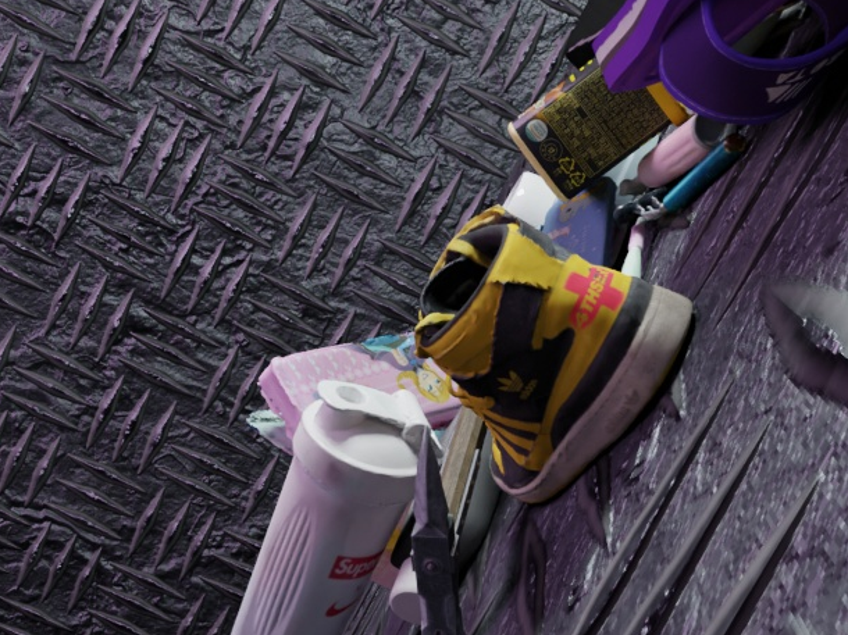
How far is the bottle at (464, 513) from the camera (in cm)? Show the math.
Edge pixels: (481, 424), (413, 626)
Actual size across the line of sight ≈ 15.1 cm
Size in pixels = √((481 − 413)² + (626 − 424)²) = 213 px
Focal length ≈ 1280 px
Depth = focal length × actual size / size in pixels = 1280 × 15.1 / 213 = 90.7 cm
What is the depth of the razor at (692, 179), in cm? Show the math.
Edge pixels: (620, 223), (747, 144)
Actual size across the line of sight ≈ 9.0 cm
Size in pixels = √((747 − 620)² + (223 − 144)²) = 150 px
Depth = focal length × actual size / size in pixels = 1280 × 9.0 / 150 = 76.8 cm
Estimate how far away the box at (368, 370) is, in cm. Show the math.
Edge pixels: (247, 418), (450, 387)
Actual size across the line of sight ≈ 16.5 cm
Size in pixels = √((450 − 247)² + (418 − 387)²) = 205 px
Depth = focal length × actual size / size in pixels = 1280 × 16.5 / 205 = 103.0 cm
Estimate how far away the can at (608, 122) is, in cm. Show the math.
Edge pixels: (531, 168), (658, 83)
Actual size across the line of sight ≈ 10.6 cm
Size in pixels = √((658 − 531)² + (168 − 83)²) = 153 px
Depth = focal length × actual size / size in pixels = 1280 × 10.6 / 153 = 88.7 cm
